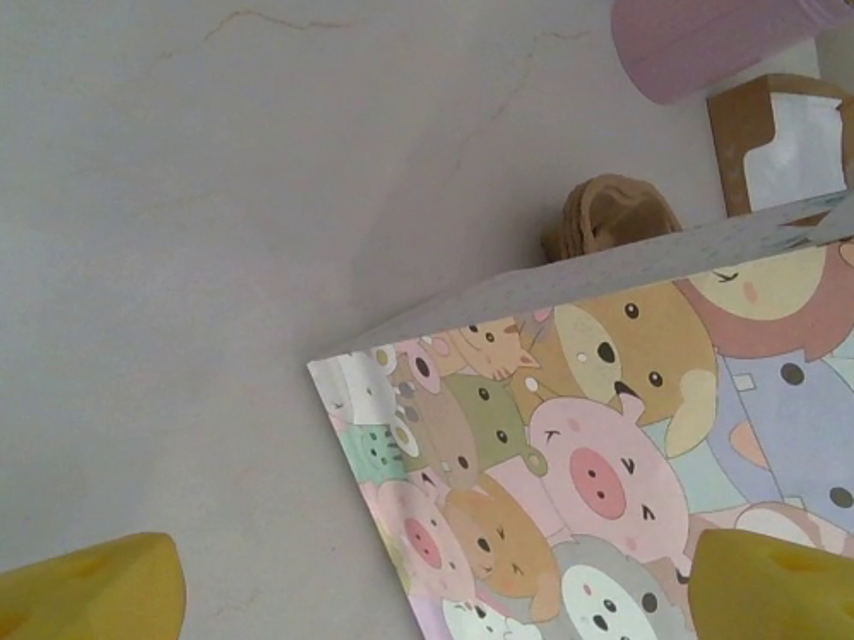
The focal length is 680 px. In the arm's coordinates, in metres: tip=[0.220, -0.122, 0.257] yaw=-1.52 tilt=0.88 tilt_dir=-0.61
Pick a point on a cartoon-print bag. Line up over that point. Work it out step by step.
Cartoon-print bag: pixel (760, 373)
Where the gripper would land: (96, 495)
Error right in the picture ≈ 0.112 m
Error up in the picture ≈ 0.034 m
Picture right, in the arm's axes = (cos(yaw), sin(yaw)) = (cos(-1.52), sin(-1.52)) = (0.051, -0.999)
Picture up, in the arm's axes = (-sin(yaw), cos(yaw)) = (0.999, 0.051)
Move = error right · picture right + error up · picture up = 0.112 · (0.051, -0.999) + 0.034 · (0.999, 0.051) = (0.040, -0.110) m
Target = tip + move = (0.220, -0.122) + (0.040, -0.110) = (0.260, -0.232) m
Length of the move = √(0.040² + (-0.110)²) = 0.117 m
Lined up already (within 0.02 m)? 0.117 ≥ 0.02, so no
